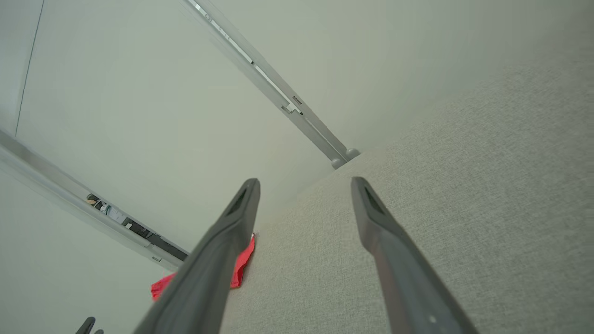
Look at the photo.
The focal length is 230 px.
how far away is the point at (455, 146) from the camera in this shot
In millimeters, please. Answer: 280
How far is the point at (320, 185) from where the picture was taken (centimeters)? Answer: 48.8
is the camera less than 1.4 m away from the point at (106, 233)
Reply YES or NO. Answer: YES
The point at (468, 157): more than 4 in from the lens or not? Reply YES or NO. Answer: YES
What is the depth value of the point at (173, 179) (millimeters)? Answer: 1000
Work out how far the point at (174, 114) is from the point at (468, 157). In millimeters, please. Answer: 875
